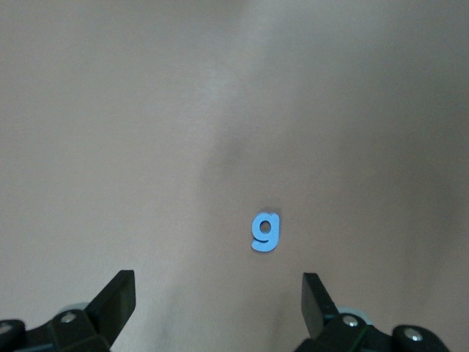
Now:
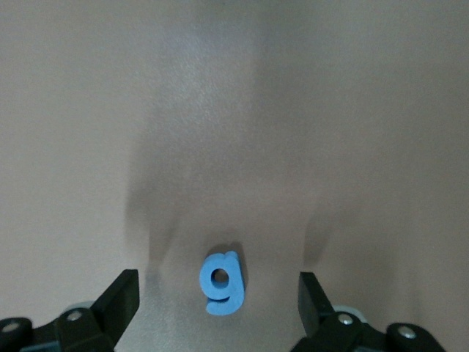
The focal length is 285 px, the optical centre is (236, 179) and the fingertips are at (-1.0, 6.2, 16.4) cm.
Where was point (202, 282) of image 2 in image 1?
[253, 227]
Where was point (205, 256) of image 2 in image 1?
[257, 212]
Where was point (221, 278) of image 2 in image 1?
[266, 227]
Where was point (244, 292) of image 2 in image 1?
[278, 239]
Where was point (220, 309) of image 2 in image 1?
[260, 247]
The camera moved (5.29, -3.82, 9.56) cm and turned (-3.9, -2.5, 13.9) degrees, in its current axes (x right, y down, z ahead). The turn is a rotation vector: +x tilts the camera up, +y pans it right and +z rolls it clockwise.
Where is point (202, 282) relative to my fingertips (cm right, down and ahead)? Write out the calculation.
Match in image 1: (253, 227)
Lens distortion: small
Without the rotation = (253, 227) rotated by (3.9, 2.5, -13.9) degrees = (274, 201)
Disparity in y = 201 - 282 = -81 px
Pixels from centre = 201 - 179 = 22 px
Depth = (focal length * move down - pixels from centre * move ahead) / disparity = (285 * (-3.82) - 22 * 9.56) / (-81) = (-1088.7 - 210.32) / (-81) = -1299.02 / (-81) = 16.0 cm
Right of the camera = (x - centre x) * depth / focal length = (202 - 236) * 16.0 / 285 = -1.9 cm
Down from the camera = (y - centre y) * depth / focal length = (282 - 179) * 16.0 / 285 = 5.8 cm
From the fingertips = (right, down, depth) - fingertips = (-1.9, 5.8, 16.0) - (-1.0, 6.2, 16.4) = (-0.9, -0.4, -0.4) cm
Would the fingertips close on that exact spot? yes
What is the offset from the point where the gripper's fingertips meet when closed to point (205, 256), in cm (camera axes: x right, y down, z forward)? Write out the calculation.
Match in image 1: (257, 212)
Lens distortion: small
Without the rotation = (257, 212) rotated by (3.9, 2.5, -13.9) degrees = (274, 185)
Disparity in y = 185 - 256 = -71 px
Pixels from centre = 185 - 179 = 6 px
Depth = (focal length * move down - pixels from centre * move ahead) / disparity = (285 * (-3.82) - 6 * 9.56) / (-71) = (-1088.7 - 57.36) / (-71) = -1146.06 / (-71) = 16.1 cm
Right of the camera = (x - centre x) * depth / focal length = (205 - 236) * 16.1 / 285 = -1.8 cm
Down from the camera = (y - centre y) * depth / focal length = (256 - 179) * 16.1 / 285 = 4.3 cm
From the fingertips = (right, down, depth) - fingertips = (-1.8, 4.3, 16.1) - (-1.0, 6.2, 16.4) = (-0.8, -1.9, -0.3) cm
Would the fingertips close on that exact spot? no
